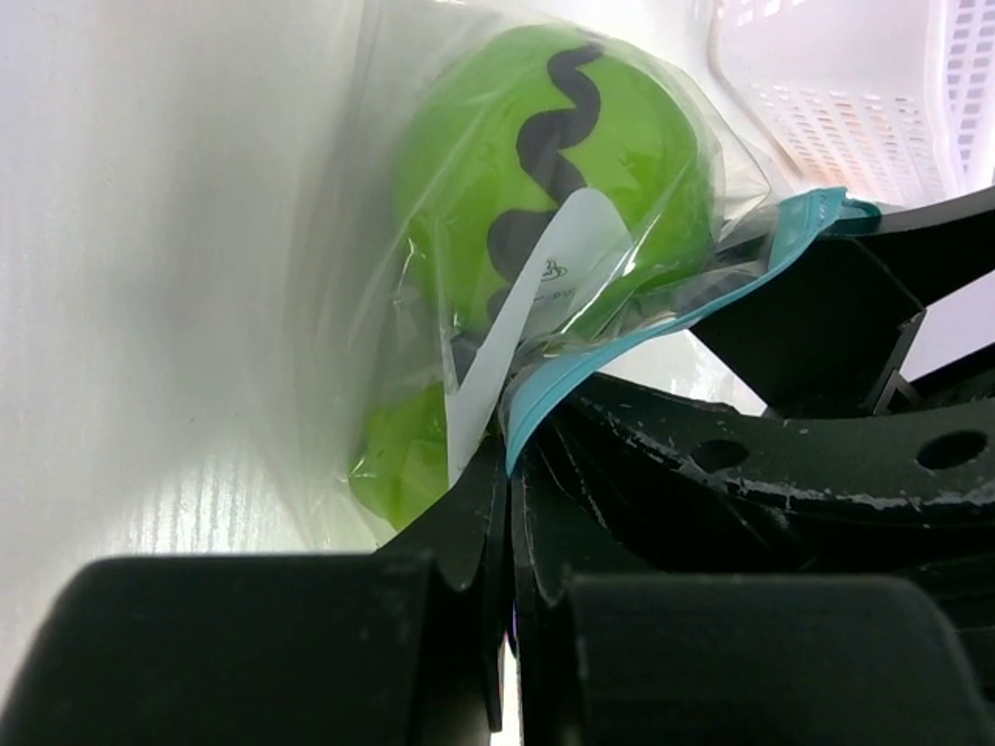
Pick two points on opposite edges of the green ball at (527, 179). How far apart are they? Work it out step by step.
True size ~ 7.4 cm
Opposite edges: (396, 176), (713, 184)
Size in pixels = sqrt((713 - 396)**2 + (184 - 176)**2) = 317 px
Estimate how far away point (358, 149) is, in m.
0.16
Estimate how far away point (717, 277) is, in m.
0.14
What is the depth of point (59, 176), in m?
0.12
